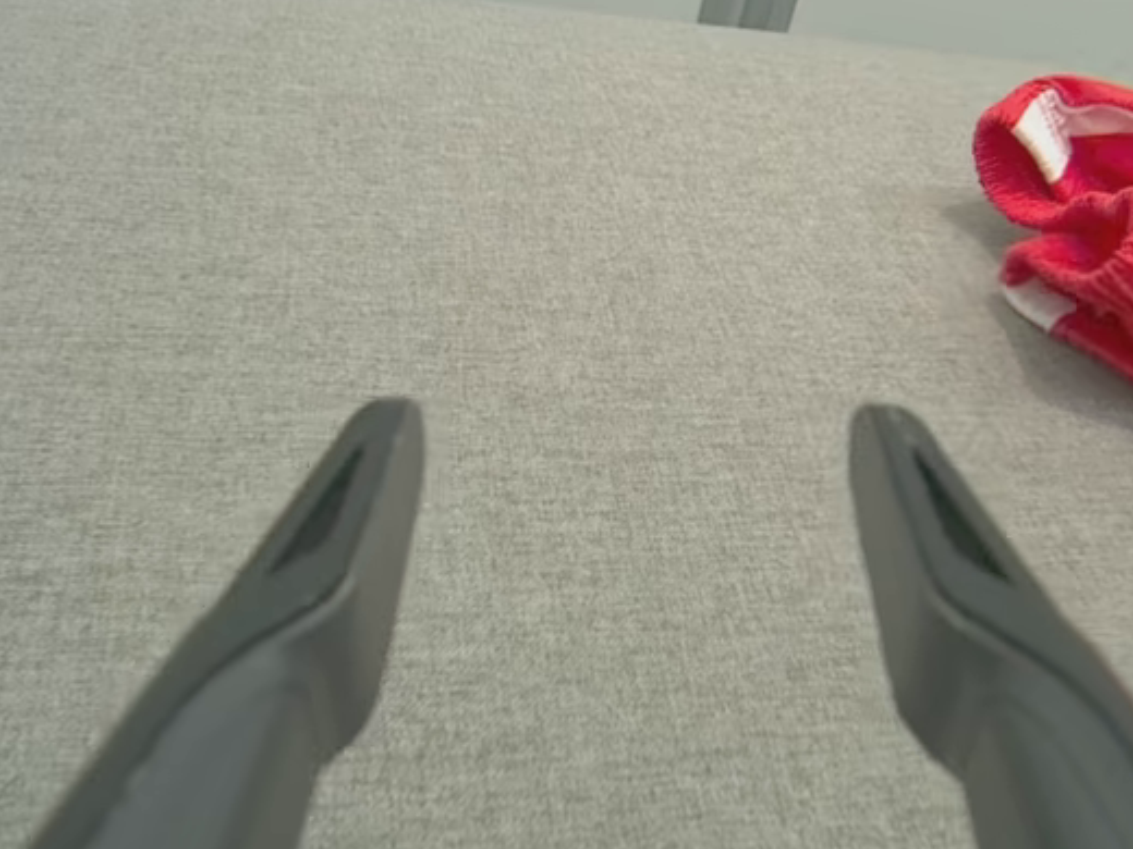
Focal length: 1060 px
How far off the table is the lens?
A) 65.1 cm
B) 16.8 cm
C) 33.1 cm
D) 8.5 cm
B)

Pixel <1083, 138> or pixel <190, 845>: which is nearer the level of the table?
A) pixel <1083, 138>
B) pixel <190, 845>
A)

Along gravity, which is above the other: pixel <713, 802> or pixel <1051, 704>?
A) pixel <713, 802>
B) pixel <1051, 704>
B)

